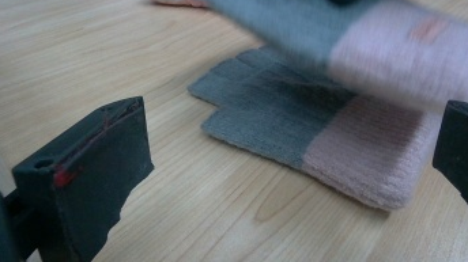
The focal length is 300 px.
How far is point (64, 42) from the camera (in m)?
0.28
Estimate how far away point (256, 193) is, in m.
0.15
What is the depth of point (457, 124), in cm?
8.1
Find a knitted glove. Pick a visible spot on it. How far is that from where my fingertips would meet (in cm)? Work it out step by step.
Where the fingertips would meet: at (290, 116), depth ≈ 11.2 cm
Knitted glove: at (344, 136), depth ≈ 16.1 cm
Forward = object depth - fingertip depth = 16.1 - 11.2 = 4.9 cm
Right of the fingertips ≈ 3.4 cm
Down from the fingertips ≈ 1.4 cm
Total distance = sqrt(forward^2 + right^2 + down^2) = sqrt(4.9^2 + 3.4^2 + 1.4^2) = 6.1 cm
